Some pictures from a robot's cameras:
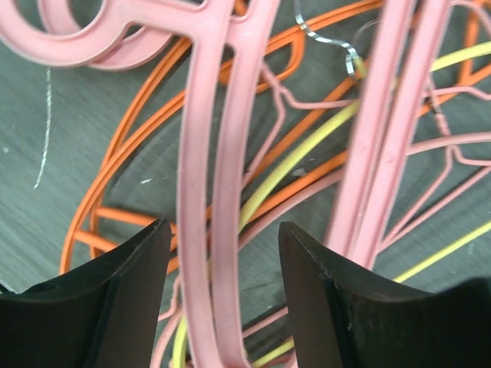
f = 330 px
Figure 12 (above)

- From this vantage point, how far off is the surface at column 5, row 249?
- 0.209 m
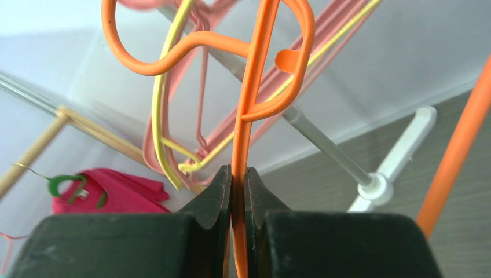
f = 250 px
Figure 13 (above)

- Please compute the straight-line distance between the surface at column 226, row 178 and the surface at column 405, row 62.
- 0.508 m
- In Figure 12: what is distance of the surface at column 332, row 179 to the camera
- 0.233 m
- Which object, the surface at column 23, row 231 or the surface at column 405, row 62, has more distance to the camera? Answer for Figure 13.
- The surface at column 23, row 231
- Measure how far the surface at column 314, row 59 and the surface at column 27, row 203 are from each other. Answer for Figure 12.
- 0.218 m
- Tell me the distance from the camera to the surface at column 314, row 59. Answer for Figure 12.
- 0.235 m
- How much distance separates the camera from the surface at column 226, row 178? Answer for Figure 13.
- 0.119 m
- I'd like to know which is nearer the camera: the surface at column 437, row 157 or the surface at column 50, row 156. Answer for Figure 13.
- The surface at column 437, row 157
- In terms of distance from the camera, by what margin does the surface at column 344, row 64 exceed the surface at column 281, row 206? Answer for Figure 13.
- 0.419 m
